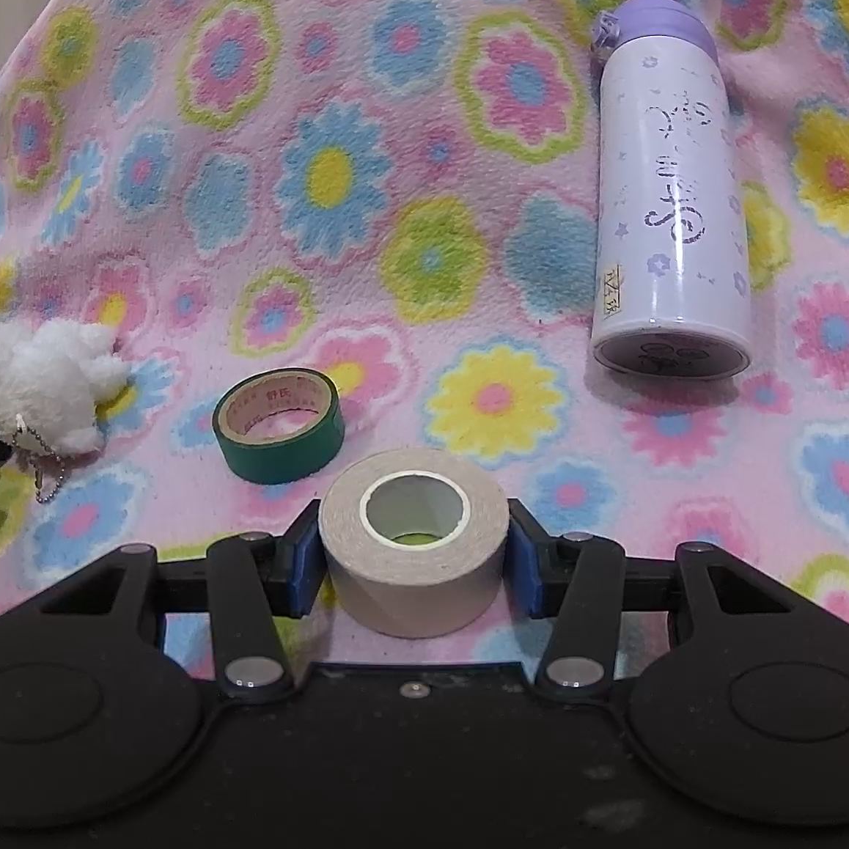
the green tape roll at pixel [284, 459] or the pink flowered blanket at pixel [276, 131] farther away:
The pink flowered blanket
